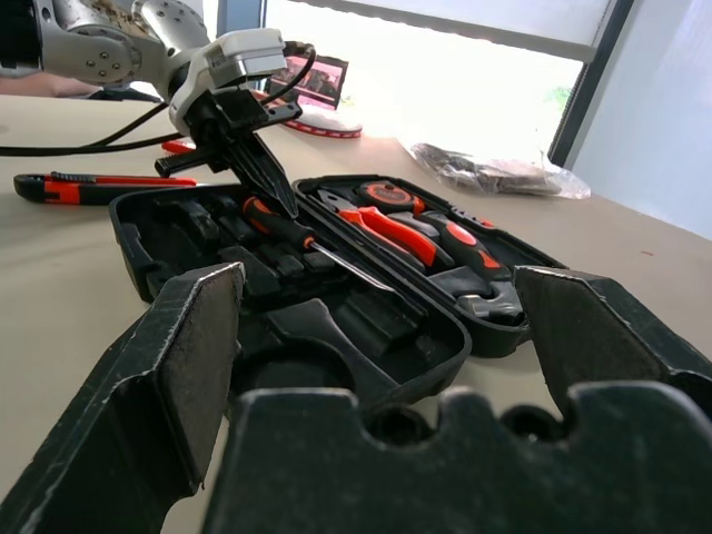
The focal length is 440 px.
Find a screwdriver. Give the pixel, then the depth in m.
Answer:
[310, 243], 0.302 m

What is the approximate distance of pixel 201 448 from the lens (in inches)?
2.70

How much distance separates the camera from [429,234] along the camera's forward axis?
1.182 ft

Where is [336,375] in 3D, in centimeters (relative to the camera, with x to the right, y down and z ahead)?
(-0.7, 5.4, 21.5)

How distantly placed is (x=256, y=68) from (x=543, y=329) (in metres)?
0.261

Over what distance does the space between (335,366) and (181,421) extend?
0.517 feet

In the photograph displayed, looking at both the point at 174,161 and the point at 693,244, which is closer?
the point at 174,161

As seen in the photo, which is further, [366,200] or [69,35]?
[366,200]

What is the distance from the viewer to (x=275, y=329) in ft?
0.749

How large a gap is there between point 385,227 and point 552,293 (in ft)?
0.888

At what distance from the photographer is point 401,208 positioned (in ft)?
1.334

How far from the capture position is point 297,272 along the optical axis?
0.896 feet

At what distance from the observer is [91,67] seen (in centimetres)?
31.4

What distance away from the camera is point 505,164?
626 mm

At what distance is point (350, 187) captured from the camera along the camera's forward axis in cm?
43.5

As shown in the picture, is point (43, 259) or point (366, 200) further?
point (366, 200)

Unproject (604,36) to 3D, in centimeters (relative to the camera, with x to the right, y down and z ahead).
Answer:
(59.4, -53.7, 101.5)

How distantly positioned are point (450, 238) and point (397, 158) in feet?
1.163
